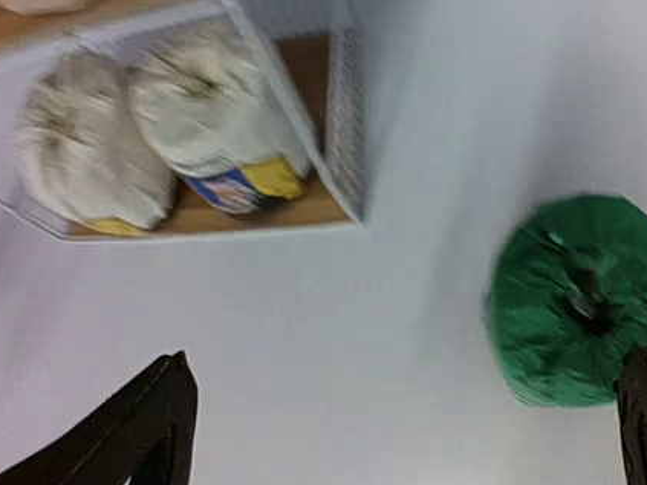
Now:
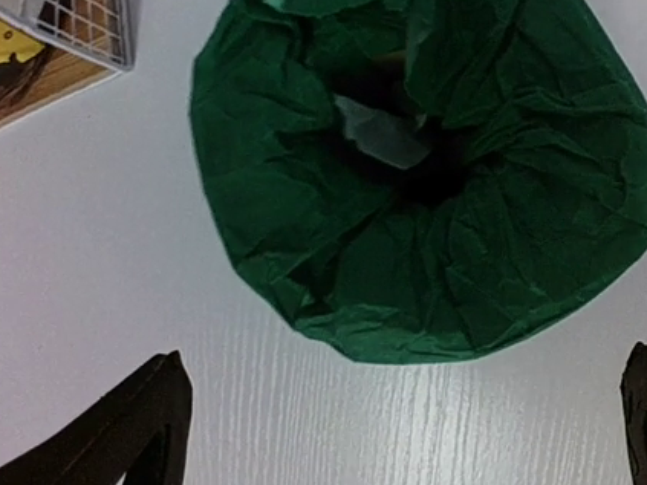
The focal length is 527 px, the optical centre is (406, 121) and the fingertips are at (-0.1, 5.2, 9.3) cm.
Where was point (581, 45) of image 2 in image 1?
out of view
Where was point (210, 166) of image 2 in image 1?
[503, 302]
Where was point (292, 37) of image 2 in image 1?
[560, 255]
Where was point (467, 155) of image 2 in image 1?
[615, 315]
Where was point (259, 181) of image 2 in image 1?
[536, 314]
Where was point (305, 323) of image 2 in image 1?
[536, 379]
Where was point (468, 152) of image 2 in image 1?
[616, 314]
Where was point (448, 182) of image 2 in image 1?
[607, 326]
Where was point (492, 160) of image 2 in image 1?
[627, 319]
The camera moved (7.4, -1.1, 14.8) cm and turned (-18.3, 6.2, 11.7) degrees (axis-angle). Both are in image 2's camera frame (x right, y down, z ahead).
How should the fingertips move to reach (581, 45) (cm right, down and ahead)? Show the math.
In image 1: out of view, so can't triangulate
Estimated depth ≈ 11.0 cm
Right of the camera ≈ 3.8 cm
Down from the camera ≈ -1.7 cm
From the fingertips = (right, down, depth) − fingertips = (3.8, -1.7, 11.0) − (-0.1, 5.2, 9.3) = (3.9, -6.9, 1.7) cm
Would the fingertips close on that exact spot? no
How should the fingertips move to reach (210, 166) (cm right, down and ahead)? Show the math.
In image 1: (503, 302)
Lens distortion: too large to triangulate
Estimated depth ≈ 11.2 cm
Right of the camera ≈ -4.4 cm
Down from the camera ≈ 1.0 cm
From the fingertips = (right, down, depth) − fingertips = (-4.4, 1.0, 11.2) − (-0.1, 5.2, 9.3) = (-4.3, -4.2, 1.9) cm
Would the fingertips close on that exact spot? no
